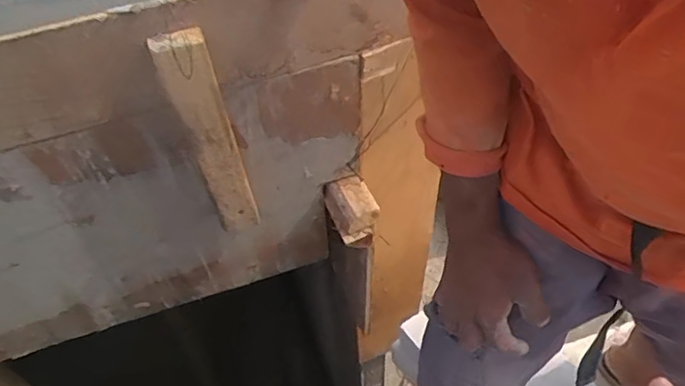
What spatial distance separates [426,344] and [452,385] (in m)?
0.077

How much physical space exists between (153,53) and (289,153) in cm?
25.8

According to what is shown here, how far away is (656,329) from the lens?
0.589 metres

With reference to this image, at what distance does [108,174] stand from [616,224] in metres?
0.586

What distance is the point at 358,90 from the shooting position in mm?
747

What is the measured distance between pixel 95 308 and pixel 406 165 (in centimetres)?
56.1

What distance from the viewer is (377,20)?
698 millimetres

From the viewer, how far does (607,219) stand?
0.431 metres

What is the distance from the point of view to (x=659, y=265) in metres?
0.450

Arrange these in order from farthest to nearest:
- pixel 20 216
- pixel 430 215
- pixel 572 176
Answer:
1. pixel 430 215
2. pixel 20 216
3. pixel 572 176

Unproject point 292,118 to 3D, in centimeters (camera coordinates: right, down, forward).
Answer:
(-6.8, -10.2, 73.6)

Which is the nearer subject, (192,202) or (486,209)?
(486,209)

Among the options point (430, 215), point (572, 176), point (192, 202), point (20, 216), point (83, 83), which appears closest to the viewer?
point (572, 176)

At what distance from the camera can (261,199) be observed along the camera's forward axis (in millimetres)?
829

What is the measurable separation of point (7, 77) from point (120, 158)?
15.6cm

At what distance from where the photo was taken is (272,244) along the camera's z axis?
91.0 cm

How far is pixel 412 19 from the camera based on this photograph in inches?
16.39

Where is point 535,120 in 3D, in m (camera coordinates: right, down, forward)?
(0.160, -0.060, 0.446)

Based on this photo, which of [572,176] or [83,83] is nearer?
[572,176]

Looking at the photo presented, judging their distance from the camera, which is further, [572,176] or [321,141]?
[321,141]

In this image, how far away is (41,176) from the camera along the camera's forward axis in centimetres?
66.5

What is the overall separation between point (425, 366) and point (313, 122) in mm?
363

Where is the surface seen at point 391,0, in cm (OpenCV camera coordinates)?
(6.2, -24.5, 68.8)
